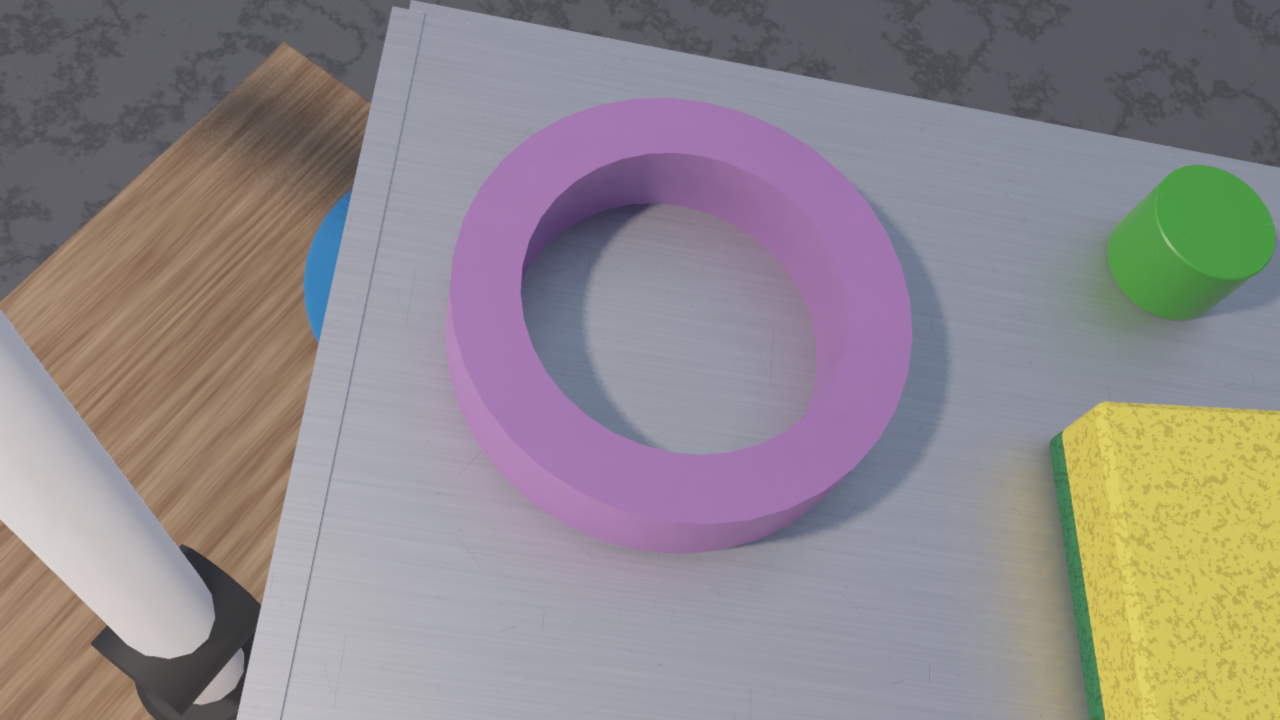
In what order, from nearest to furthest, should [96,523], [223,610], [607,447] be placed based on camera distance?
[607,447] → [96,523] → [223,610]

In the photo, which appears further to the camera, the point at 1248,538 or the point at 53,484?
the point at 53,484

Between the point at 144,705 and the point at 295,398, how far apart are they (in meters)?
0.197

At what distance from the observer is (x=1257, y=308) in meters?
0.358

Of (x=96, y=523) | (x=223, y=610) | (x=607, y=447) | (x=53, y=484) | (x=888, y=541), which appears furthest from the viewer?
(x=223, y=610)

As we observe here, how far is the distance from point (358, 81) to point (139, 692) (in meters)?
1.288

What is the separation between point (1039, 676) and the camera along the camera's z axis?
0.305 metres

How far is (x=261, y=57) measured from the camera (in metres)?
1.823

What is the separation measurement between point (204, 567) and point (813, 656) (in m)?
0.384

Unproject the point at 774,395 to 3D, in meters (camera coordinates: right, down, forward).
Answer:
(0.033, 0.009, 0.322)

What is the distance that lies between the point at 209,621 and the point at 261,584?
15.8cm

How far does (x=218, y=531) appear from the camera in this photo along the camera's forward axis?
2.470ft

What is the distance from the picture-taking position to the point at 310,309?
2.597 ft

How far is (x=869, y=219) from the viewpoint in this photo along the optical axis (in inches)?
12.51

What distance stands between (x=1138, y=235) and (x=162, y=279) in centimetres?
62.7

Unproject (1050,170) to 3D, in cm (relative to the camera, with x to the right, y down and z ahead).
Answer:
(11.3, -5.2, 36.4)

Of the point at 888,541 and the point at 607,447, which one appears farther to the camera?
the point at 888,541

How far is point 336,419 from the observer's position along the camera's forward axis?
0.981 ft

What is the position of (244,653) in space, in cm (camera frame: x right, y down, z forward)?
(-20.8, 15.4, 69.6)

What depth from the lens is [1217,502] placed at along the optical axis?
301 mm

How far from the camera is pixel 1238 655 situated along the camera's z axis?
11.31 inches

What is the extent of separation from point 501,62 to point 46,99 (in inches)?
63.07
